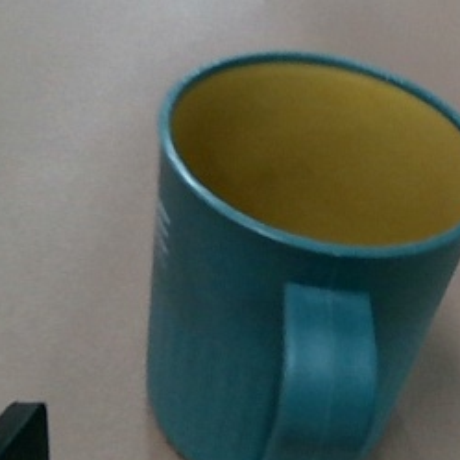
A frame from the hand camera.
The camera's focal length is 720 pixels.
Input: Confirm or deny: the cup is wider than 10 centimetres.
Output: no
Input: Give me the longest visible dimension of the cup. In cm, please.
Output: approx. 11.7 centimetres
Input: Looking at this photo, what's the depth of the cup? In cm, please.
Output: approx. 21.5 centimetres
